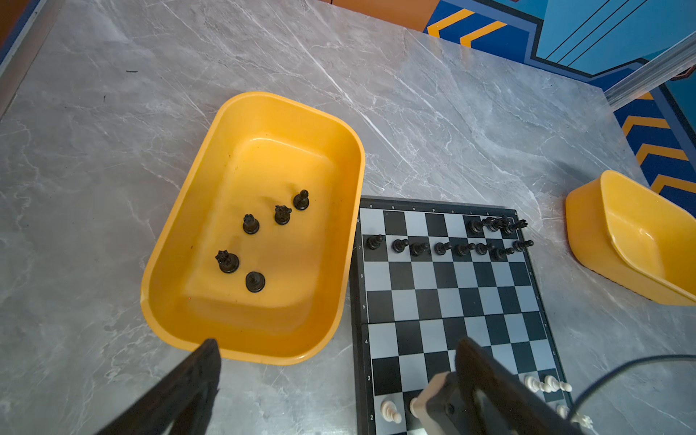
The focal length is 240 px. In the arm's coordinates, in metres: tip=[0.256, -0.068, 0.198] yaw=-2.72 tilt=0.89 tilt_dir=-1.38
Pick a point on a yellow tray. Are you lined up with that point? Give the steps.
Yellow tray: pixel (263, 351)
Going straight down, the gripper lands at: (290, 334)
Error right in the image ≈ -0.026 m
Error up in the image ≈ -0.010 m
Image right, in the arm's axes = (cos(yaw), sin(yaw)) = (cos(-2.72), sin(-2.72)) = (-0.912, -0.409)
Image up, in the arm's axes = (-sin(yaw), cos(yaw)) = (0.409, -0.912)
Move = error right * image right + error up * image up = -0.026 * (-0.912, -0.409) + (-0.010) * (0.409, -0.912) = (0.020, 0.020) m
Target = tip + move = (0.256, -0.068) + (0.020, 0.020) = (0.276, -0.048) m
Distance to move = sqrt(0.020^2 + 0.020^2) = 0.028 m
Lined up (within 0.02 m)? 0.028 >= 0.02, so no
